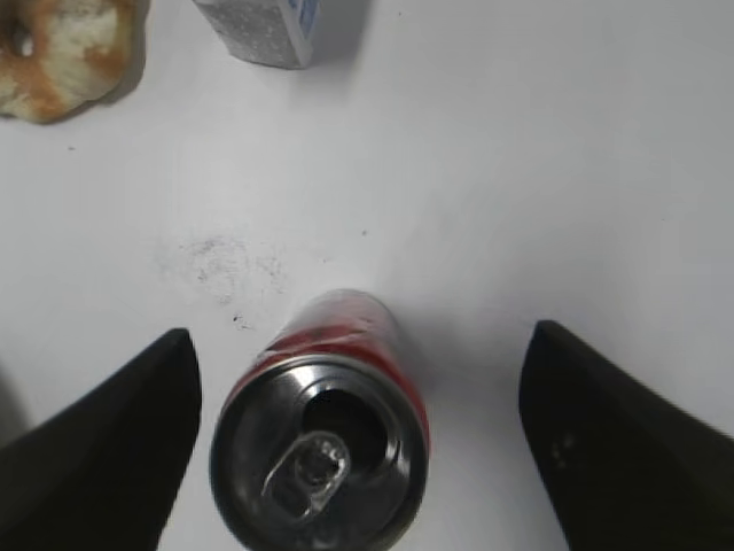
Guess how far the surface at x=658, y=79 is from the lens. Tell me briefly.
The surface at x=658, y=79 sits 27.0 centimeters from the camera.
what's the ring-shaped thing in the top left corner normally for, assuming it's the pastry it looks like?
eating as a snack
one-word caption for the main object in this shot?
Can
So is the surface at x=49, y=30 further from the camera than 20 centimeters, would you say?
yes
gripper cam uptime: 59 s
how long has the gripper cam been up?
The gripper cam has been up for 59 s.
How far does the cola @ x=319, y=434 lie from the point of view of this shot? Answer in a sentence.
Judging by eye, the cola @ x=319, y=434 is 13.4 centimeters from the camera.
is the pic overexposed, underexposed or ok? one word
ok
